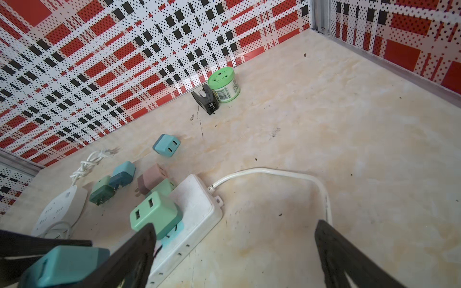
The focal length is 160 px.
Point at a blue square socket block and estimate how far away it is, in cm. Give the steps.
Position in the image: (165, 146)
Opposite edges: (160, 154), (172, 136)
Span in pixels = sqrt((172 - 160)**2 + (154 - 136)**2) = 22 px
Physical span ~ 4.4 cm
Depth = focal length * physical span / span in pixels = 160 * 4.4 / 22 = 32.0 cm
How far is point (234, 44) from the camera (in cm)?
51.9
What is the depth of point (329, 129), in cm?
23.9
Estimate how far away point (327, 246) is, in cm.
8.3
